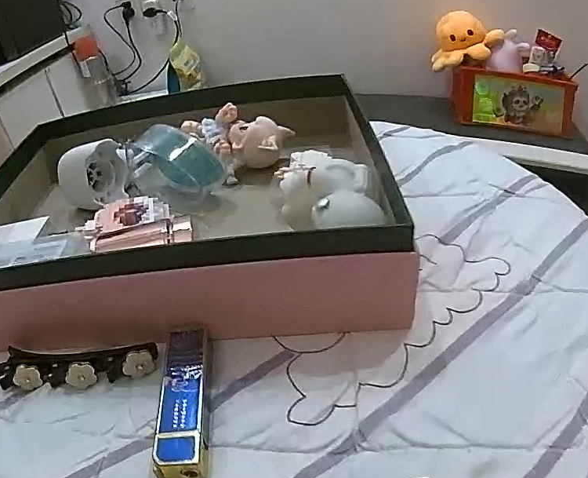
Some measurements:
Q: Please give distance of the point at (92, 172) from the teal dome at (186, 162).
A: Approximately 7.6 centimetres.
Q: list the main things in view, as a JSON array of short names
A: ["open pink box with dark rim", "blue and gold box", "hair clip with flowers", "doll figurine", "clear and teal plastic item", "white plastic item", "white figurine", "pink packet", "orange octopus plush", "red box", "white striped quilt", "black cables"]
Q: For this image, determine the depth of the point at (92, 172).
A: Close to 32.8 centimetres.
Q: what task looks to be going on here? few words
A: Probably sorting small items into or out of a box
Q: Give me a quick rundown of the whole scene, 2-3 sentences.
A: A large open box with pink sides and a dark rim sits on a white, striped quilted cover, holding small figurines and other odds and ends. A dark hair clip with flower decorations and a slim blue and gold box lie in front of it. Behind are a dark surface with an orange octopus plush and a red box, plus some cables and a pale cabinet at the left.
